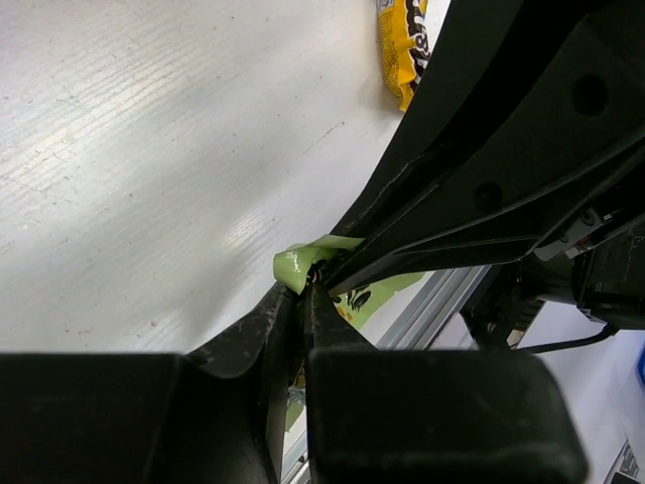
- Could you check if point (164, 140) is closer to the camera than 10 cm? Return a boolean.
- false
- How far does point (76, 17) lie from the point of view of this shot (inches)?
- 7.6 in
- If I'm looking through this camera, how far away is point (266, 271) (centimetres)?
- 25.8 cm
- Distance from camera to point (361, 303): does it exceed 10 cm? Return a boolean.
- true
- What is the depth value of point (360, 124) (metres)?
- 0.296 m
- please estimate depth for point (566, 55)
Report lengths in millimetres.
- 72 mm
